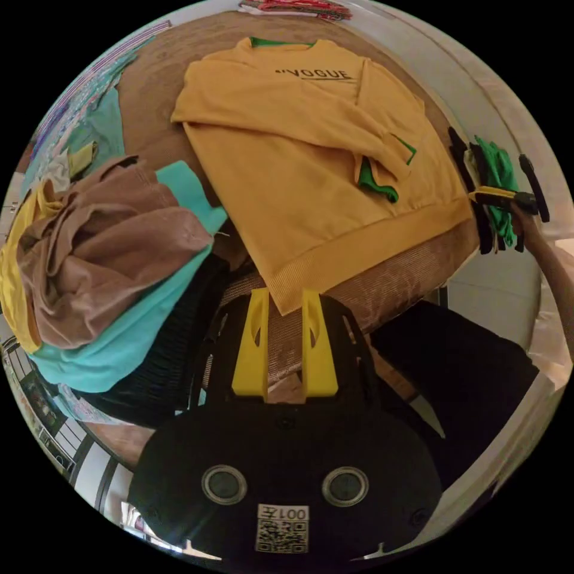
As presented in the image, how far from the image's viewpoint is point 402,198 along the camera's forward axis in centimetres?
21.6

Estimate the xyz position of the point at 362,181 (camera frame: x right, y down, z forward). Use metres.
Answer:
(0.101, -0.153, 0.190)

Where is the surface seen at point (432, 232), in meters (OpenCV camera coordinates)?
(0.268, -0.111, 0.234)

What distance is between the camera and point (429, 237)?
0.233 m

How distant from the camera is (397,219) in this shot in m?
0.220

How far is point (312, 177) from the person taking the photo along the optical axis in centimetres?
19.0

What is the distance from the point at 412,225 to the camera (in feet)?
0.738

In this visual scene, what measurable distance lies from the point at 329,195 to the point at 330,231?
0.164ft

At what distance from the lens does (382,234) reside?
0.703 ft

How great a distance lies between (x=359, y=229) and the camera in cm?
20.7

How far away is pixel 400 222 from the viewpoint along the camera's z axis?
8.70 inches

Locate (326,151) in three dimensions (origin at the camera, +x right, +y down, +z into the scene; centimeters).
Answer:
(5.4, -20.3, 18.9)

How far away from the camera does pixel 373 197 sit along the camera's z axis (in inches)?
8.29
